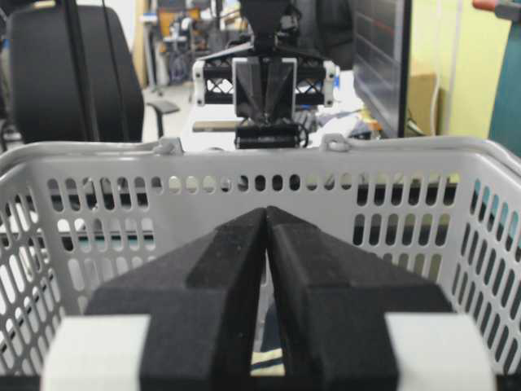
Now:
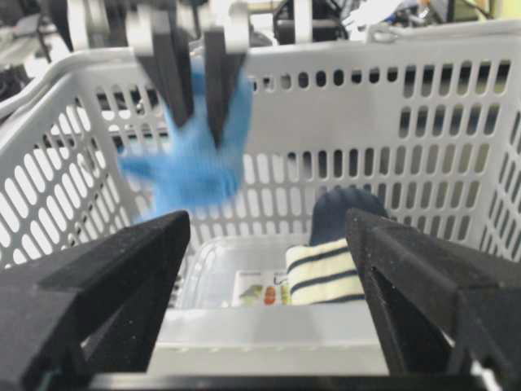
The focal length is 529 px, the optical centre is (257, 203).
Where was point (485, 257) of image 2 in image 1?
on the gripper
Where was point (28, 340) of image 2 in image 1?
on the gripper
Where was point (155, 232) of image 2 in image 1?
on the gripper
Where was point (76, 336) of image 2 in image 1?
on the gripper
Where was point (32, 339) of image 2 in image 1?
on the gripper
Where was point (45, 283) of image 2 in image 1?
on the gripper
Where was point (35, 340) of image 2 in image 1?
on the gripper
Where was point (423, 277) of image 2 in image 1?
on the gripper
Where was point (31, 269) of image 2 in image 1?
on the gripper
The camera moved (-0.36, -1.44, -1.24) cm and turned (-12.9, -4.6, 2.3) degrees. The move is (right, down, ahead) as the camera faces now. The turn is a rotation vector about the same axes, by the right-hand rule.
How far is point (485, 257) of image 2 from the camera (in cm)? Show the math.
Same point in image 1: it moves with the camera, so can't triangulate
Depth by eye: about 10.2 cm
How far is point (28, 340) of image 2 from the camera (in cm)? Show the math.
Same point in image 1: it moves with the camera, so can't triangulate
Depth by eye: about 7.9 cm
